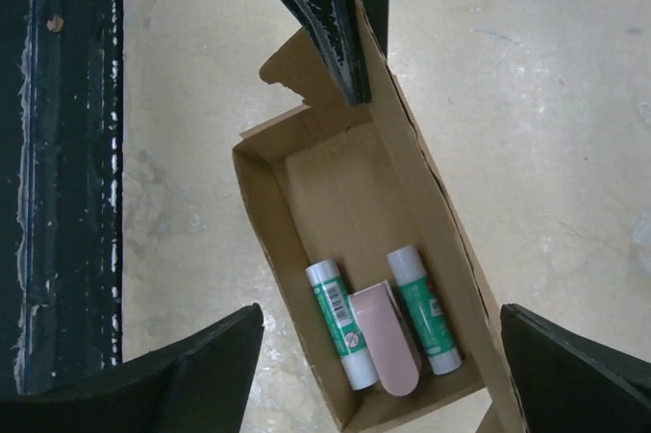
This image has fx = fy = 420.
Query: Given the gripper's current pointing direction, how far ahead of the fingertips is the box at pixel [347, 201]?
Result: 127 mm
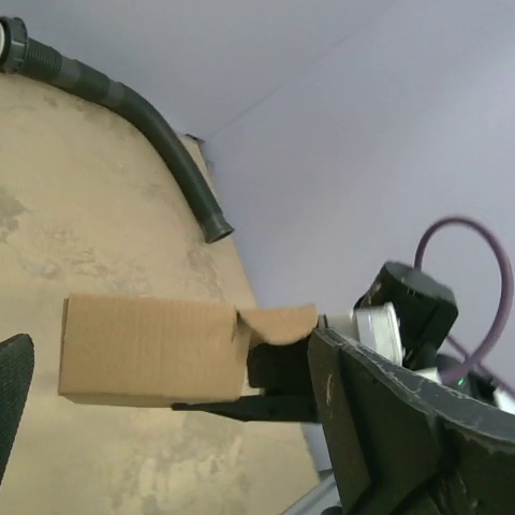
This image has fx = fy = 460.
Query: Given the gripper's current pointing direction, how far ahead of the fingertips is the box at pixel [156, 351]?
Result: 44 mm
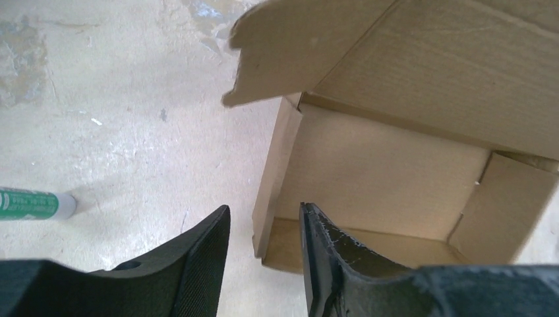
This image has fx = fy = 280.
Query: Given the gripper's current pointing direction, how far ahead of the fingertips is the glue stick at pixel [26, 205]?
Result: 12 mm
